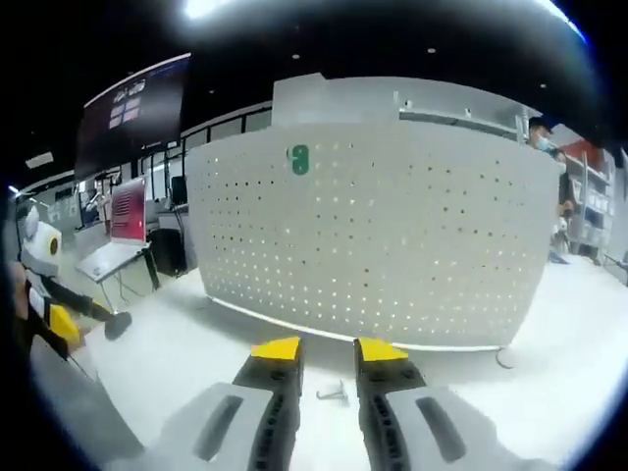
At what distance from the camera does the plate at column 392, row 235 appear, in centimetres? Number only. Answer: 27.6
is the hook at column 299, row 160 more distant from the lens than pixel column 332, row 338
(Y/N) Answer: N
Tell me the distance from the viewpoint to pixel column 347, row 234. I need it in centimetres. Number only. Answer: 29.6
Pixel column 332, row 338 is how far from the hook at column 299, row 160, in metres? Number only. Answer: 0.315
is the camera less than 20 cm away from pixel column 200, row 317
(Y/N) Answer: N
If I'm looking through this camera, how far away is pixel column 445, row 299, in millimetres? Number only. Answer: 276
